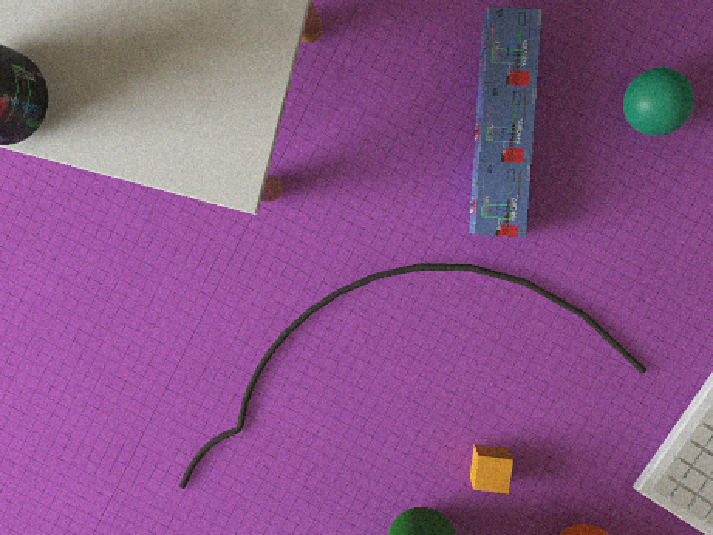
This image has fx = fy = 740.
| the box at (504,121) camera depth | 62.0 centimeters |
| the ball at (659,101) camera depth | 59.8 centimeters |
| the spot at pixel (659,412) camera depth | 67.1 centimeters |
